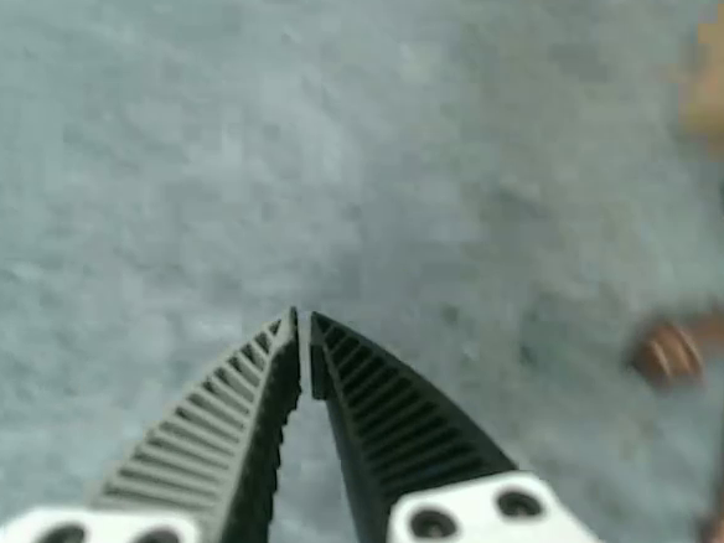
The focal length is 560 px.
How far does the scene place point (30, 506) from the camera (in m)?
0.137

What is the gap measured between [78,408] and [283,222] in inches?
2.66

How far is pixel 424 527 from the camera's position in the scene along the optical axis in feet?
0.242

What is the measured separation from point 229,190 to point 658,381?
4.91 inches

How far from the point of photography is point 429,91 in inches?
5.72

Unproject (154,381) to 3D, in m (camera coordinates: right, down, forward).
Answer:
(-0.051, 0.027, 0.139)

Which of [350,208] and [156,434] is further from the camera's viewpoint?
[350,208]

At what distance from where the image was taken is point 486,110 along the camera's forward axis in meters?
0.147

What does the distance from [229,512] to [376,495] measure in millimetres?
21

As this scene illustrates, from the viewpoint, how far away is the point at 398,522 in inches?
2.82

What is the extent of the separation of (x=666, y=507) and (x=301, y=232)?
0.124 meters

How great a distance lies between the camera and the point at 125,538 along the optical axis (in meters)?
0.069

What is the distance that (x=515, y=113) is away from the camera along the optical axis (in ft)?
0.484

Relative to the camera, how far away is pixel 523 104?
0.148 meters

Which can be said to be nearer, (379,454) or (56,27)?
(379,454)

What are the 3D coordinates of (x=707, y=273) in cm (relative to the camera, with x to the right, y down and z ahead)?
(9.4, 0.0, 15.4)

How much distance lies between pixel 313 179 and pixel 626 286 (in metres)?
0.089

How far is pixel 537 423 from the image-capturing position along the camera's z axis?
0.492 ft

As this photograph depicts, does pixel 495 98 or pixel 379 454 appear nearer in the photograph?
pixel 379 454

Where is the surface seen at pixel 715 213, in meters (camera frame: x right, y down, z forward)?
(0.097, -0.016, 0.154)

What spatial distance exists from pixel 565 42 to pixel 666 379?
9.4 cm
